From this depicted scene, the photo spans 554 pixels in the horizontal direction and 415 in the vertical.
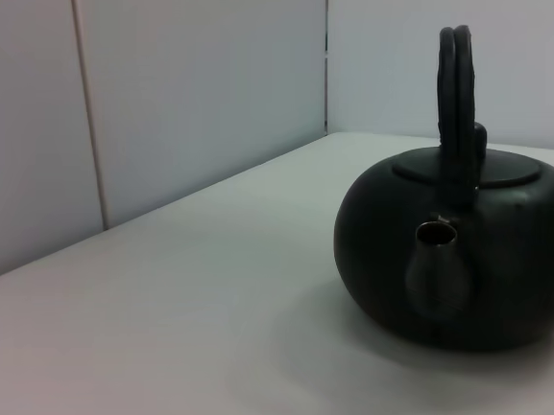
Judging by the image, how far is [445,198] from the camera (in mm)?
267

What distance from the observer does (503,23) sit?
659 mm

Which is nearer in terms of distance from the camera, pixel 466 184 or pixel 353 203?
pixel 466 184

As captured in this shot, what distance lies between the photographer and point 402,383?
27.5 centimetres

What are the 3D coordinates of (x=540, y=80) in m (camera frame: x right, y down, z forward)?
(0.293, -0.143, 0.662)

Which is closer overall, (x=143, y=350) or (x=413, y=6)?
(x=143, y=350)

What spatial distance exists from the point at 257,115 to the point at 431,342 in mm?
405

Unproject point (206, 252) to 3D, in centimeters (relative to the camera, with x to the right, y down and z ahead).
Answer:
(-5.2, 3.3, 42.9)

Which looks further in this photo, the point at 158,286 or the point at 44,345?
the point at 158,286

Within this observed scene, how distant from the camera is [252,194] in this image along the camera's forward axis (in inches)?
21.90

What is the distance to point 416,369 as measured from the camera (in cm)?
28.5

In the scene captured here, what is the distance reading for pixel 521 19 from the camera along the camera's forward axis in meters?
0.65

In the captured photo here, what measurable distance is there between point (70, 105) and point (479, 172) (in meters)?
0.30

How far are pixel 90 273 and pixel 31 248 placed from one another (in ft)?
0.19

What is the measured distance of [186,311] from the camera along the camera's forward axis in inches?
13.68

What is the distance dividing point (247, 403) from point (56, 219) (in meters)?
0.24

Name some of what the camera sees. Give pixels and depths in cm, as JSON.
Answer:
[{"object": "teapot", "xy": [473, 269], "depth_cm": 25.2}]

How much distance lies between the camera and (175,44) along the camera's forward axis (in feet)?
1.69
